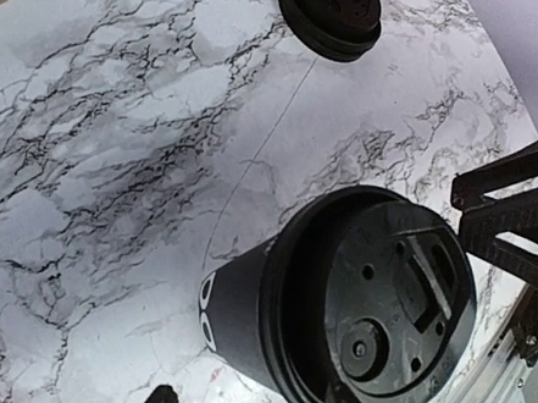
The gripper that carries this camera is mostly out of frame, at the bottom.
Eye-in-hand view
Would moving the gripper 6in in its pointing direction leave it still before the lid at (331, 7)? Yes.
Should the gripper go up or down in the onboard camera view so it's aimed squarely at the lid at (331, 7)? Reply in plain English. Nudge it up.
Is the lid at (331, 7) left or right of the robot hand? Reply in plain English. right
